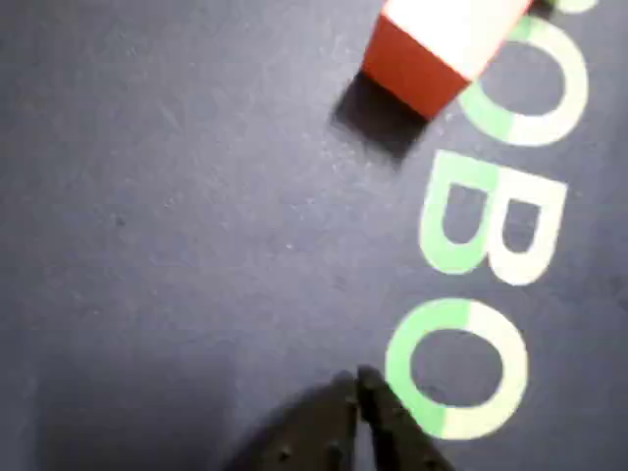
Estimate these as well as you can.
From where this photo was taken, how far away is pixel (311, 443) in centimetres? Digits only. -> 7.1
Where along the depth axis is pixel (40, 294), counting from the camera in centimetres? Digits only. -> 8.7
I'd like the distance from the camera to pixel (48, 62). Answer in centimetres. Digits only. -> 8.7
